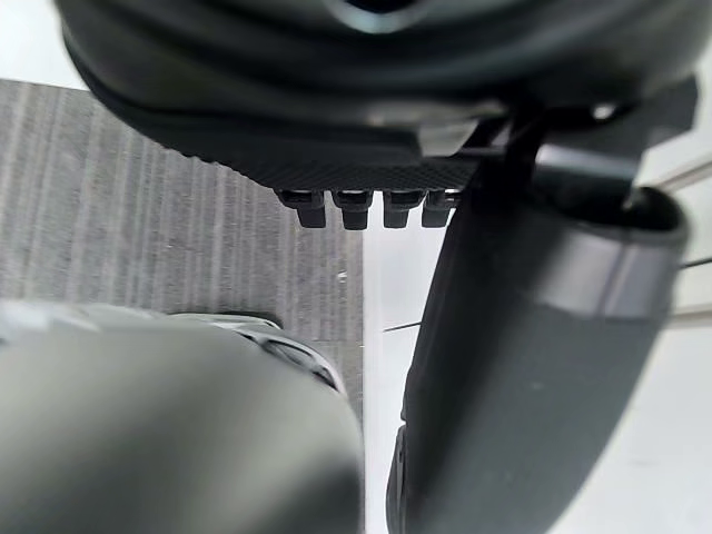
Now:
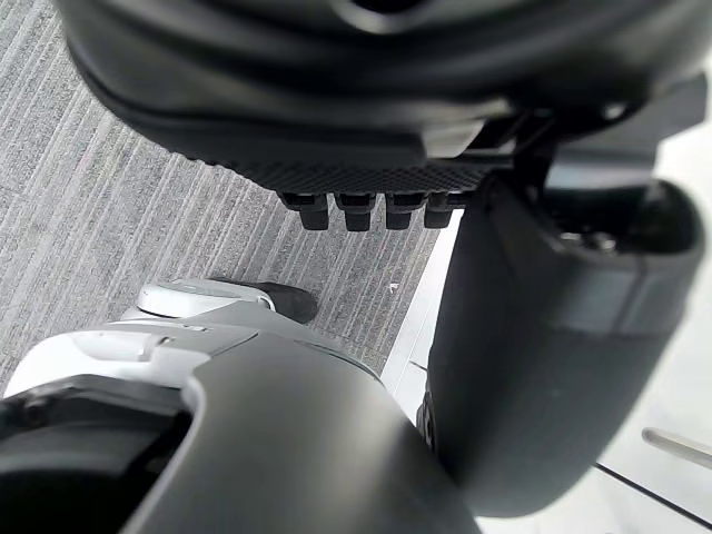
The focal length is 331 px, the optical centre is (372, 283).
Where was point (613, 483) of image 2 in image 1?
hidden
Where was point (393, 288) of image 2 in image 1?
[342, 278]
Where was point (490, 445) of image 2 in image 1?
on the gripper
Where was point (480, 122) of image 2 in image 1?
on the gripper
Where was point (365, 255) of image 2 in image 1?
[303, 257]
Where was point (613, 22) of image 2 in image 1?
on the gripper
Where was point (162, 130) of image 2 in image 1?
on the gripper
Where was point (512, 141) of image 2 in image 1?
on the gripper
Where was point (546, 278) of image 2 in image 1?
on the gripper
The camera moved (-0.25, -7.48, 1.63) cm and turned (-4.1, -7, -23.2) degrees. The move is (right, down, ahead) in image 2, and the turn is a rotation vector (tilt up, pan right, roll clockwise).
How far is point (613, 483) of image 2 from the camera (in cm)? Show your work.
Match in image 1: hidden, so can't triangulate
Depth by eye ≈ 20.5 cm
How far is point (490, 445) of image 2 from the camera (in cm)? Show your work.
Match in image 1: it moves with the camera, so can't triangulate
Depth by eye ≈ 6.0 cm
